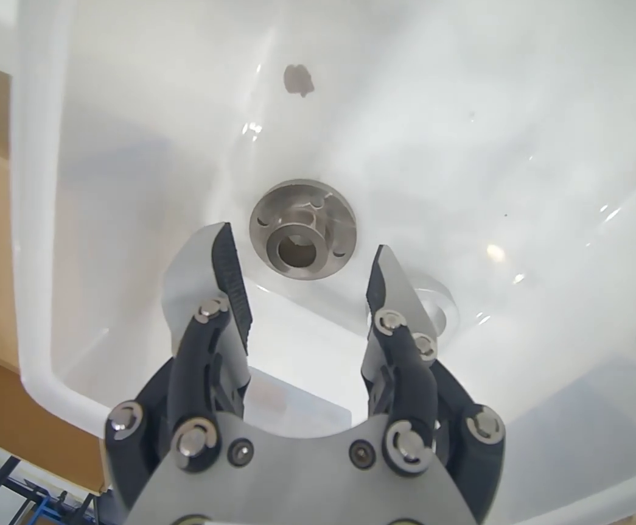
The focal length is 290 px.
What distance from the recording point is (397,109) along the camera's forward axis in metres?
0.125

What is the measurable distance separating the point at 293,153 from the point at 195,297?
0.270 ft

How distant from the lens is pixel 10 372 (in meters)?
0.268

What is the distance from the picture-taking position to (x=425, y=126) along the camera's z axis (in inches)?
5.03

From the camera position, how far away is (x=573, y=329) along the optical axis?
17.7 cm

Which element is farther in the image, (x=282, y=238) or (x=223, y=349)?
(x=282, y=238)

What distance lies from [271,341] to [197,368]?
13.9 centimetres

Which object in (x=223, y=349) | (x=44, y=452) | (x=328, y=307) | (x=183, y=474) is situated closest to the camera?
(x=183, y=474)

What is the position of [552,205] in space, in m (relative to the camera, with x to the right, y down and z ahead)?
(0.111, -0.027, 0.142)

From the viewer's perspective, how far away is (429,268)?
16.7 cm

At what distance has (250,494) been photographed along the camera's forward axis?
5.4 centimetres

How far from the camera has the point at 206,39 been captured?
10.9 cm

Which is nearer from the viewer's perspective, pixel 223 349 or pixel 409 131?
pixel 223 349

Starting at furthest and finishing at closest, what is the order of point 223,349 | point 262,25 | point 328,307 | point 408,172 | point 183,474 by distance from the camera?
point 328,307 → point 408,172 → point 262,25 → point 223,349 → point 183,474

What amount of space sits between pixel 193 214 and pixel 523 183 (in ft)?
0.528

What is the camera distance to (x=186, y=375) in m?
0.072

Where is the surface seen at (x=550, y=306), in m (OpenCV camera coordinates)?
(0.130, 0.024, 0.171)

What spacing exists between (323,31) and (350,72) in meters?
0.019

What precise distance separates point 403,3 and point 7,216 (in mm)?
260

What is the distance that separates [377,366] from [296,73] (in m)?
0.118

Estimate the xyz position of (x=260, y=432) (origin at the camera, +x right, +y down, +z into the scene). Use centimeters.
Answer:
(-1.3, 3.7, 6.4)

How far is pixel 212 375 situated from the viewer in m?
0.076
